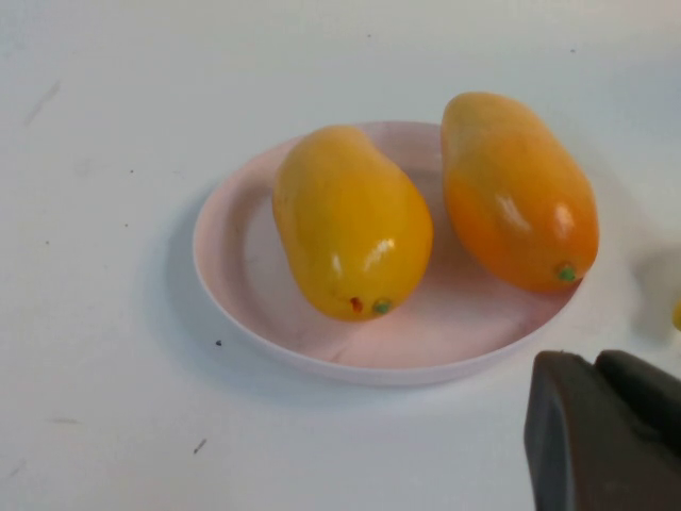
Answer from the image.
<question>I want to know how far the surface at (515, 147) is from the camera. I need it in centimeters.</question>
<answer>~26.5 cm</answer>
<question>i need the depth for the surface at (420, 454)
I need it in centimeters.</question>
<answer>~23.3 cm</answer>
<question>Tell me the distance between the camera and the pink plate @ (256, 277). I need it in centimeters.</question>
<answer>~30.4 cm</answer>
